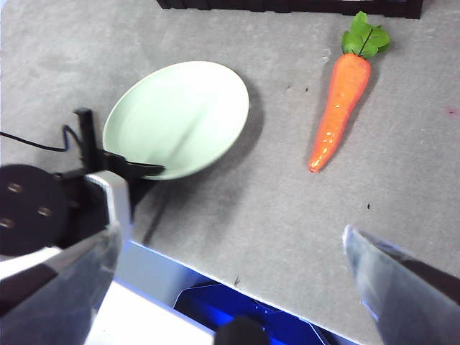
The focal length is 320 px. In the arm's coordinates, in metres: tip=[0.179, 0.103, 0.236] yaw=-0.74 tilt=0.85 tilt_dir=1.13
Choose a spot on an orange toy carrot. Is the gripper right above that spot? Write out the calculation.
Orange toy carrot: pixel (364, 39)
Going straight down, the gripper lands at: (302, 286)
Error right in the image ~ 0.092 m
Error up in the image ~ 0.249 m
Image right, in the arm's axes = (cos(yaw), sin(yaw)) = (cos(-0.74), sin(-0.74)) = (0.738, -0.674)
Image up, in the arm's axes = (-sin(yaw), cos(yaw)) = (0.674, 0.738)
Move = error right * image right + error up * image up = 0.092 * (0.738, -0.674) + 0.249 * (0.674, 0.738) = (0.236, 0.122) m
Target = tip + move = (0.179, 0.103) + (0.236, 0.122) = (0.415, 0.225) m
Distance to move = sqrt(0.236**2 + 0.122**2) = 0.266 m
Lined up (within 0.02 m)? 0.266 >= 0.02, so no
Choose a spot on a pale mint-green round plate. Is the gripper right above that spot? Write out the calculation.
Pale mint-green round plate: pixel (180, 118)
Going straight down, the gripper lands at: (302, 286)
Error right in the image ~ -0.151 m
Error up in the image ~ 0.222 m
Image right, in the arm's axes = (cos(yaw), sin(yaw)) = (cos(-0.74), sin(-0.74)) = (0.738, -0.674)
Image up, in the arm's axes = (-sin(yaw), cos(yaw)) = (0.674, 0.738)
Move = error right * image right + error up * image up = -0.151 * (0.738, -0.674) + 0.222 * (0.674, 0.738) = (0.038, 0.266) m
Target = tip + move = (0.179, 0.103) + (0.038, 0.266) = (0.217, 0.369) m
Distance to move = sqrt(0.038**2 + 0.266**2) = 0.269 m
Lined up (within 0.02 m)? 0.269 >= 0.02, so no
